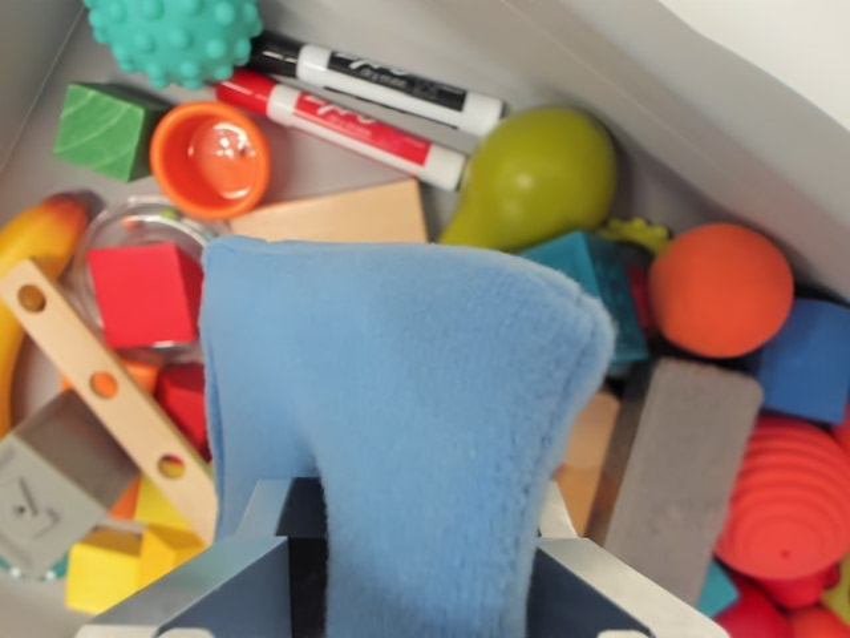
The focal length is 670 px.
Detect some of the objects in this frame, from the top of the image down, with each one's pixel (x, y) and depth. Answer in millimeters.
teal spiky ball: [187, 44], 268 mm
black dry-erase marker: [472, 112], 310 mm
green wooden block: [105, 129], 292 mm
orange cup: [210, 160], 329 mm
red dry-erase marker: [442, 168], 317 mm
green plastic pear: [542, 176], 273 mm
orange ball: [721, 290], 282 mm
red cube: [149, 294], 311 mm
red cube: [181, 388], 333 mm
wooden strip with holes: [130, 415], 322 mm
gray wooden block: [674, 459], 300 mm
gray wooden block: [61, 472], 302 mm
red ridged ball: [789, 517], 307 mm

